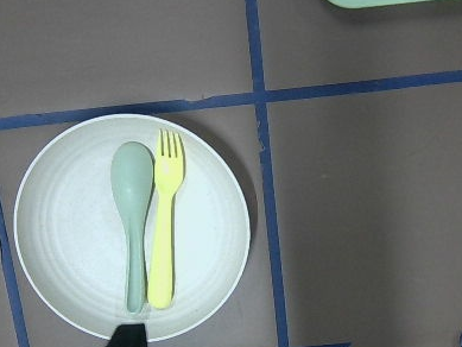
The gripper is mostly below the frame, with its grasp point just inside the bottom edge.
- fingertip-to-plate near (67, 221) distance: 39 centimeters
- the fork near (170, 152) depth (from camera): 48 centimeters
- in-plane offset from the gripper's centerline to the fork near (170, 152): 11 centimeters to the left; 1 centimeter up
